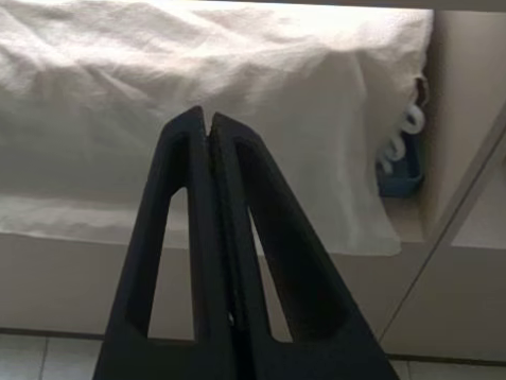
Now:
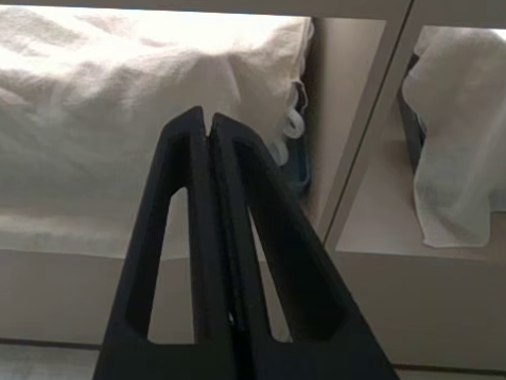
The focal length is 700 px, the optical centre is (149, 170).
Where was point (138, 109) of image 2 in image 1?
[263, 105]
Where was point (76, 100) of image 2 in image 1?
[201, 95]
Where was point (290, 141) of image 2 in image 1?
[406, 137]
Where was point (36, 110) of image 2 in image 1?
[159, 106]
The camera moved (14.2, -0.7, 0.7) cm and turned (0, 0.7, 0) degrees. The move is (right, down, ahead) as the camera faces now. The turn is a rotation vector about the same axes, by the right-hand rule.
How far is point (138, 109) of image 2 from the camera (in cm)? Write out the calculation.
Match in image 1: (263, 105)
Lens distortion: small
With the camera's turn undone = (263, 105) rotated by (0, -0.7, 0) degrees = (254, 105)
Parallax in x = 254 - 138 = 116 px
Pixels from centre = 254 - 149 = 105 px
Depth = (focal length * move right - pixels from centre * move ahead) / parallax = (700 * 14.2 - 105 * 0.7) / 116 = (9940 - 73.5) / 116 = 9866.5 / 116 = 85.1 cm
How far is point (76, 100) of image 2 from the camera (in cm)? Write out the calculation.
Match in image 1: (201, 95)
Lens distortion: small
With the camera's turn undone = (201, 95) rotated by (0, -0.7, 0) degrees = (192, 95)
Parallax in x = 192 - 76 = 116 px
Pixels from centre = 192 - 149 = 43 px
Depth = (focal length * move right - pixels from centre * move ahead) / parallax = (700 * 14.2 - 43 * 0.7) / 116 = (9940 - 30.1) / 116 = 9909.9 / 116 = 85.4 cm
